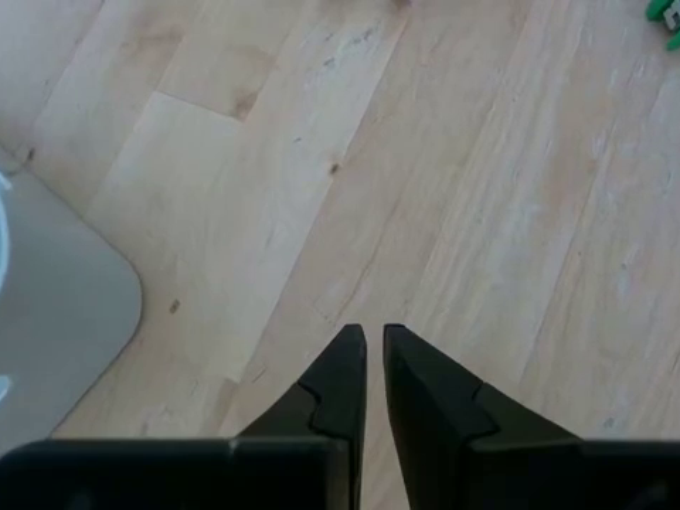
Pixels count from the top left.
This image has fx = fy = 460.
I want to know how far point 642,410 is from the camera. In centimetres, please.
~15.7 cm
Find the depth of point 506,322. In centimetres, please.
~16.8 cm
Who's farther from the camera here, point 401,204 or point 454,469?
point 401,204
camera to point 560,282 distance pls
In centimetres, please.
~16.9 cm
Compute the norm of the vector from point 401,204 to point 380,319. In centimetres, please.
~4.6 cm
